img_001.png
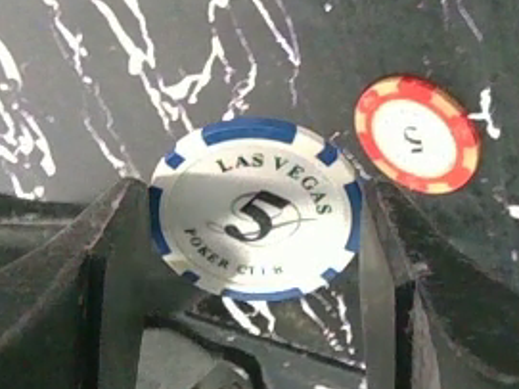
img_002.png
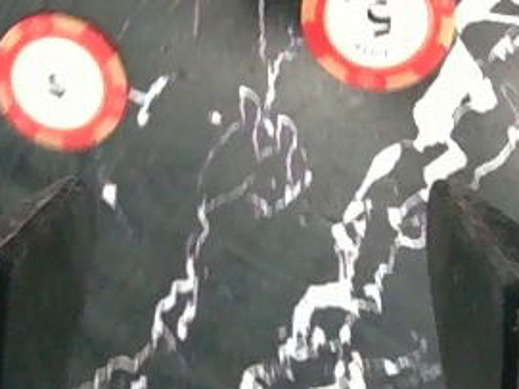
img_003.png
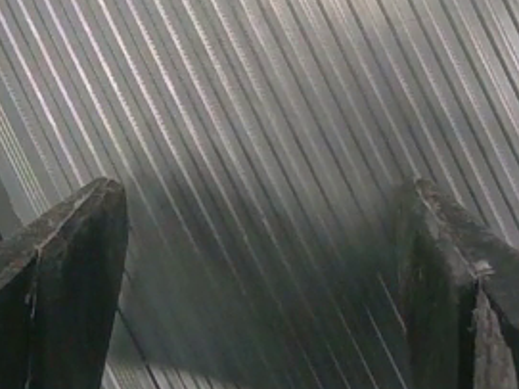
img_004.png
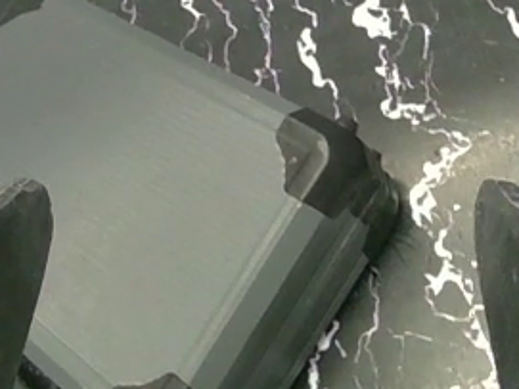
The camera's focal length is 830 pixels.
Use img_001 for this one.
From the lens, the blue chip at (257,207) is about 151 mm away.
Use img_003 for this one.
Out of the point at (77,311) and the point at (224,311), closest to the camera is the point at (77,311).
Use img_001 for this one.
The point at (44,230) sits 168 mm from the camera.
